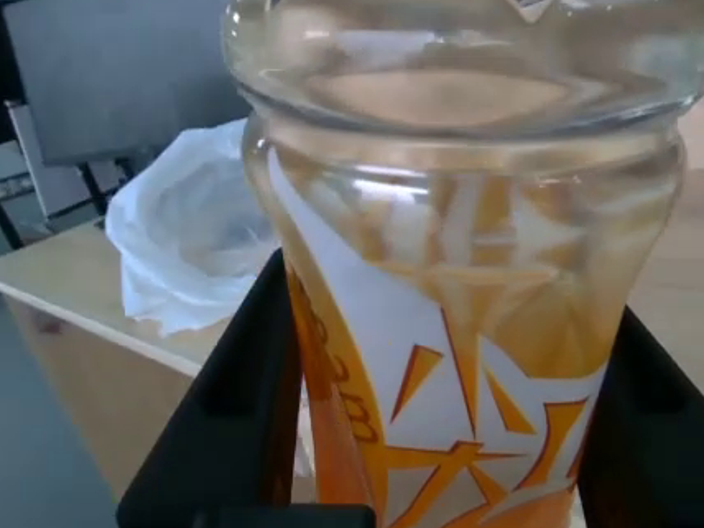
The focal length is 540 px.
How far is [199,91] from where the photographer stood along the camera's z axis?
2.895 feet

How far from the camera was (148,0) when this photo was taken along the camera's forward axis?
2.900 feet

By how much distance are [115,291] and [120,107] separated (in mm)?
471

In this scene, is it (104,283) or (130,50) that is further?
(130,50)

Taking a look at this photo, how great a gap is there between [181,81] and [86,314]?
45.1 centimetres

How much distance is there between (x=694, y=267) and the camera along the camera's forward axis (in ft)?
1.32

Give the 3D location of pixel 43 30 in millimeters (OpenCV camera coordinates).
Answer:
(-567, -431, 1032)

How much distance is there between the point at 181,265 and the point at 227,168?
154mm

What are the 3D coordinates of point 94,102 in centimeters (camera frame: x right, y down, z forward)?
(-47.2, -29.6, 102.3)

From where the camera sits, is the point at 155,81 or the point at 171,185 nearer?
the point at 171,185

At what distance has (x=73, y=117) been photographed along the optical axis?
1.07 metres

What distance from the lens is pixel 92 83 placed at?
39.76 inches

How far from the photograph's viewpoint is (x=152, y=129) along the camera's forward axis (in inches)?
37.68

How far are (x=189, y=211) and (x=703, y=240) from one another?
54.8cm

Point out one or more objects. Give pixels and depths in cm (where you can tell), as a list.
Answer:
- white plastic shopping bag [191,224]: 67.6 cm
- orange drink bottle [471,306]

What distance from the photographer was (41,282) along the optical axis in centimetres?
78.0

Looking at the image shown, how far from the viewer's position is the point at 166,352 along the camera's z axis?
500mm
